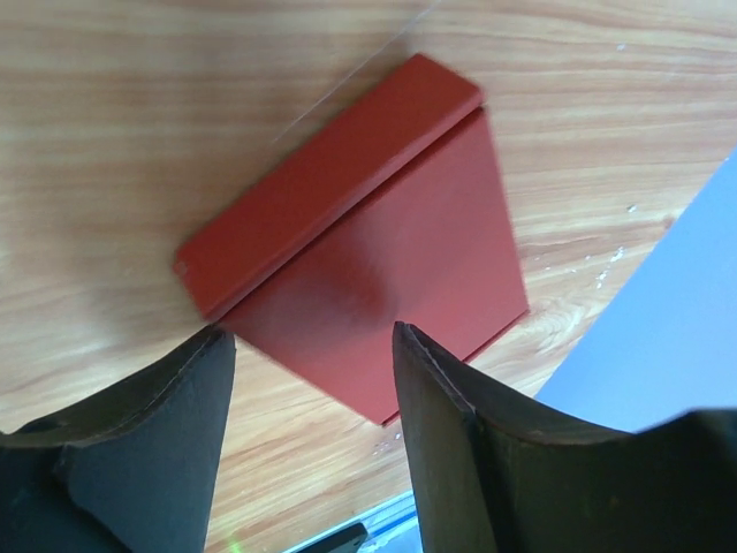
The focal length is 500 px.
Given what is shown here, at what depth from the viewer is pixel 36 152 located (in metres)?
0.089

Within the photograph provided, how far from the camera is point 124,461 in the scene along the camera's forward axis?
0.207ft

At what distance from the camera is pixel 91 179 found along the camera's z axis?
99mm

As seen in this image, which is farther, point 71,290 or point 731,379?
point 731,379

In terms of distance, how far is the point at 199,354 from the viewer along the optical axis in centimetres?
10.9

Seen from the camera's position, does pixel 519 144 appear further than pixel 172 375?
Yes

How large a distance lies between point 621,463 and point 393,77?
0.104m

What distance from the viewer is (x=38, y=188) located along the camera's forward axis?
0.094 meters

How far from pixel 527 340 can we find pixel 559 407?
21.1 centimetres

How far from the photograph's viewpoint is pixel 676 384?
0.401 metres

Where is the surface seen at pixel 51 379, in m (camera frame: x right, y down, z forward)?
(-0.088, 0.029, 0.128)

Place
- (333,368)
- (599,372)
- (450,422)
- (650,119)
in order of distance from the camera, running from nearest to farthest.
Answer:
(450,422)
(333,368)
(650,119)
(599,372)

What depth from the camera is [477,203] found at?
142mm

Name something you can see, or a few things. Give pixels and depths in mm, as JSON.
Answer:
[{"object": "paper box", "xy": [375, 249], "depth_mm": 131}]

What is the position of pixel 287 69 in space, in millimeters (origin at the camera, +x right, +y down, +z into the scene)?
(-18, -46, 108)

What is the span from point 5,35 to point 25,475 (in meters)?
0.072

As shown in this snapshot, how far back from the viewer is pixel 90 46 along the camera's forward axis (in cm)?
8.3

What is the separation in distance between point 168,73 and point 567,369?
46.0 cm
